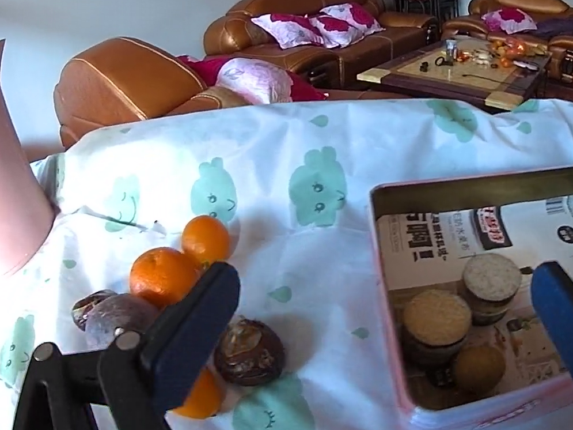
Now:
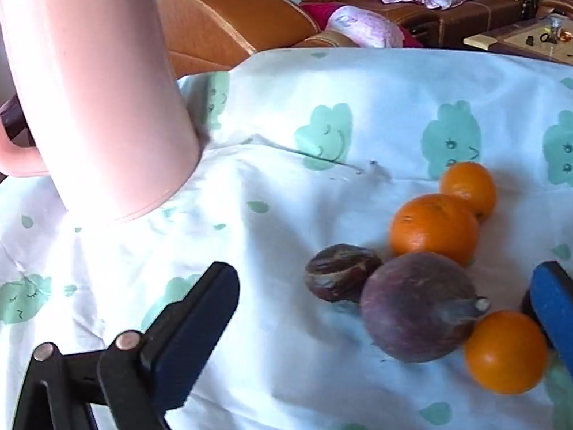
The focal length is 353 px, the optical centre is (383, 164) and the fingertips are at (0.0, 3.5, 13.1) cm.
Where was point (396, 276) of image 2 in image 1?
[95, 311]
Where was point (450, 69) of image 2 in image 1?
[210, 129]
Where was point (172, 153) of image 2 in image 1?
[29, 225]
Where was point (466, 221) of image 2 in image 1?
[170, 270]
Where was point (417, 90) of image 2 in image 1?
[182, 153]
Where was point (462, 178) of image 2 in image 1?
[191, 231]
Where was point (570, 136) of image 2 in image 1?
[316, 175]
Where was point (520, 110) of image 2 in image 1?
[270, 157]
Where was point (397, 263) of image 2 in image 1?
[100, 301]
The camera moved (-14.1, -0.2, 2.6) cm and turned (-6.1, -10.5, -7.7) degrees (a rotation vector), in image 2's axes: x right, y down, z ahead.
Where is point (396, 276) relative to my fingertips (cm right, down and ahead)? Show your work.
In image 1: (95, 311)
Lens distortion: too large to triangulate
Estimated depth ≈ 13.6 cm
Right of the camera ≈ 0.5 cm
Down from the camera ≈ 4.5 cm
Offset = (right, down, depth) - fingertips = (0.5, 4.5, 13.6) - (0.0, 3.5, 13.1) = (0.5, 1.0, 0.5) cm
If I closed now, would that point be between the fingertips? maybe
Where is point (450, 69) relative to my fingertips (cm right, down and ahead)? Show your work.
In image 1: (210, 129)
Lens distortion: too large to triangulate
Estimated depth ≈ 26.9 cm
Right of the camera ≈ 5.2 cm
Down from the camera ≈ -7.5 cm
Offset = (right, down, depth) - fingertips = (5.2, -7.5, 26.9) - (0.0, 3.5, 13.1) = (5.2, -11.0, 13.8) cm
If I closed now, would that point be between the fingertips? no
